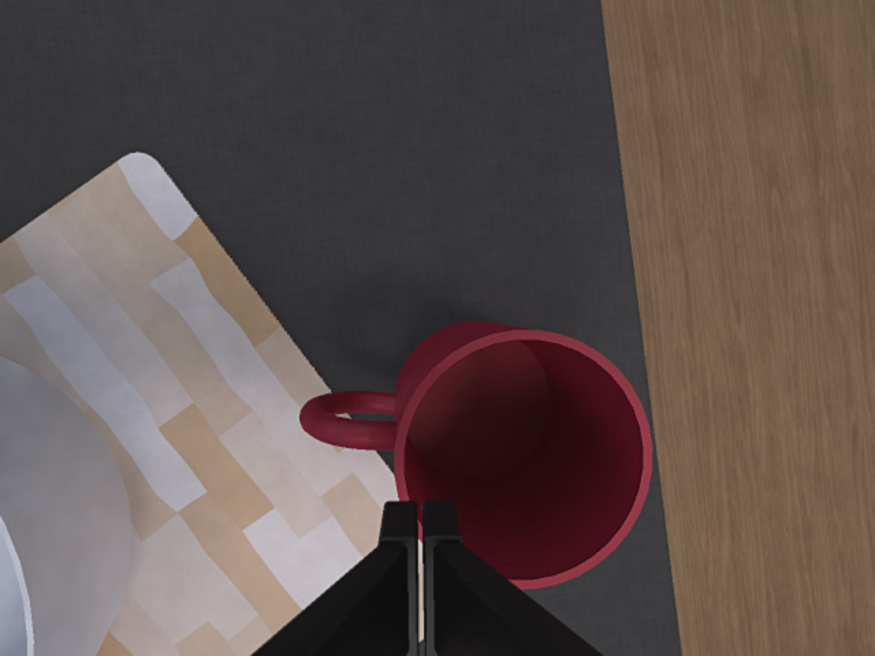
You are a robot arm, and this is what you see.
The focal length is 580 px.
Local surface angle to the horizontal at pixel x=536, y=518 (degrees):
90
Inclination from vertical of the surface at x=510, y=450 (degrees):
90
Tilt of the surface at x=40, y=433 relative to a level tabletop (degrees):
85
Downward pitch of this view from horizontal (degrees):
85
